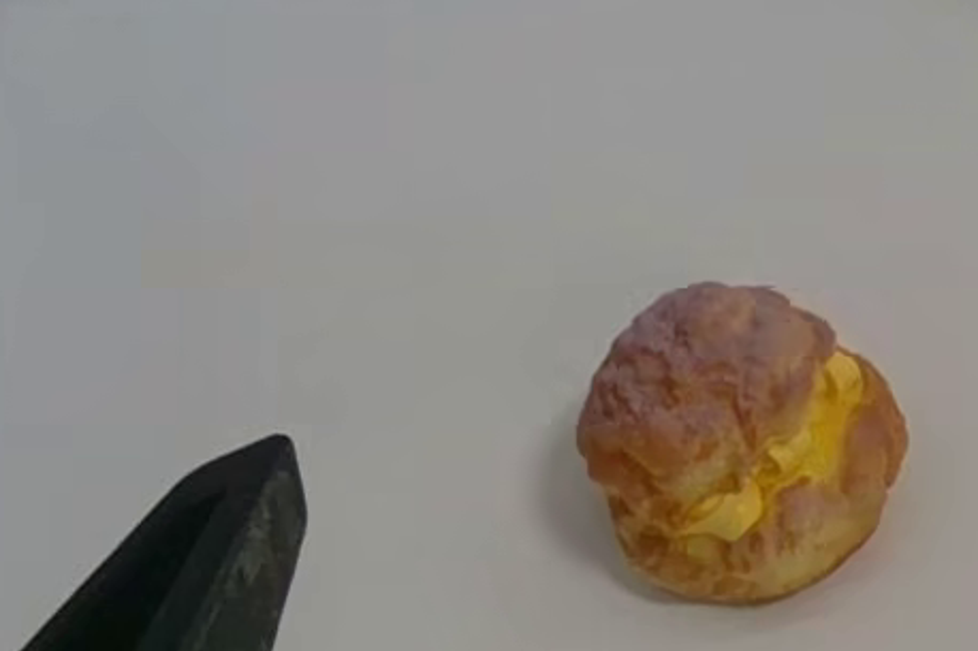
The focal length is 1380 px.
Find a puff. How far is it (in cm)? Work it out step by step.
Location: (739, 432)
Endpoints: (612, 343), (850, 551)
Span in the image = √((850 - 612)² + (551 - 343)²) = 316 px
Physical span ≈ 7.4 cm
Depth = focal length · physical span / span in the image = 1380 · 7.4 / 316 = 32.3 cm
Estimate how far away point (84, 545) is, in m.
0.382
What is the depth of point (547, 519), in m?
0.362
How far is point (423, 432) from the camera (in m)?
0.387
